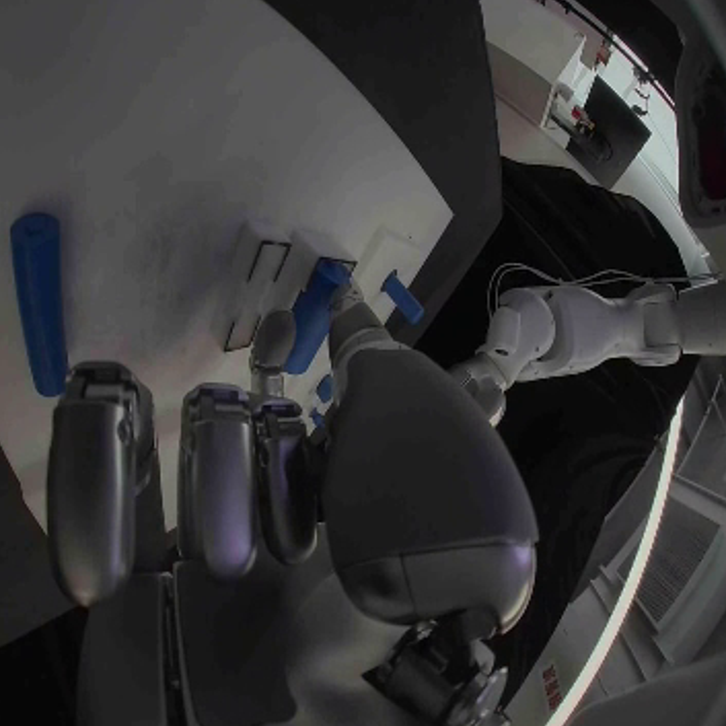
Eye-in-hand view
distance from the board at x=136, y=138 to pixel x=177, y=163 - 16 millimetres
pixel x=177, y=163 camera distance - 66 millimetres
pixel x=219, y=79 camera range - 59 millimetres
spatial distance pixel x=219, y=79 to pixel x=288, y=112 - 31 millimetres
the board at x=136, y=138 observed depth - 50 millimetres
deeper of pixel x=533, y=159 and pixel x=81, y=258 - pixel x=533, y=159
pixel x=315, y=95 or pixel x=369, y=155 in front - pixel x=315, y=95
